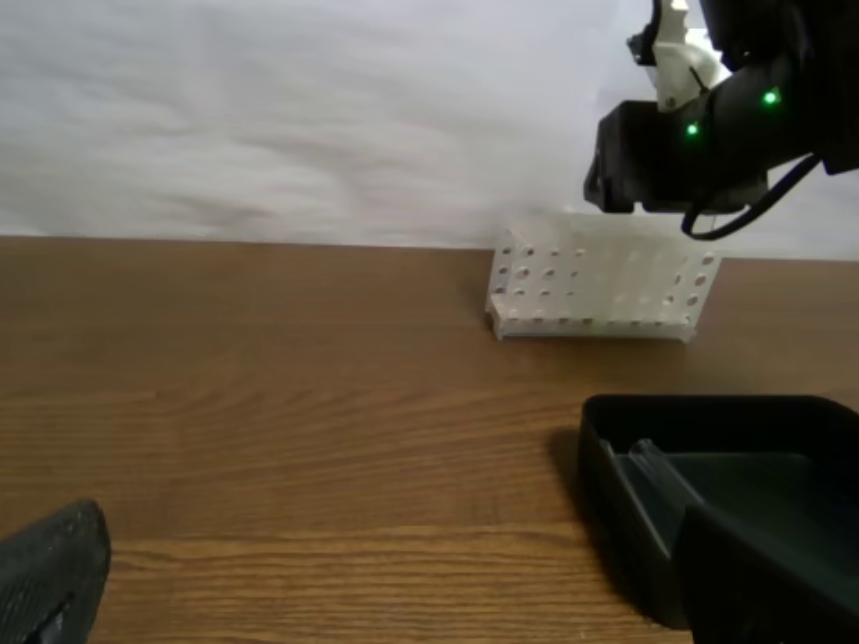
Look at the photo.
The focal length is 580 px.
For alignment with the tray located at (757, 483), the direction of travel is right.
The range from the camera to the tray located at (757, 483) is 0.360 m.
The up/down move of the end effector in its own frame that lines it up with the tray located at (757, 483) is 0.175 m down.
